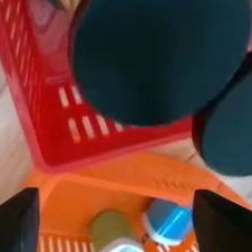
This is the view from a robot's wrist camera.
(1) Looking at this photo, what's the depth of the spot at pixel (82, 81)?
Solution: 0.088m.
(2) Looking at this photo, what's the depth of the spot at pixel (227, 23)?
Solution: 0.092m.
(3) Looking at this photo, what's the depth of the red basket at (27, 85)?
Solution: 0.147m.
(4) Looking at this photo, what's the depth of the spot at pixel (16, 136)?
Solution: 0.212m.
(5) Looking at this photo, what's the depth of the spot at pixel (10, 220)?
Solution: 0.079m.
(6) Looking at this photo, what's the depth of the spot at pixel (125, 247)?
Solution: 0.247m.
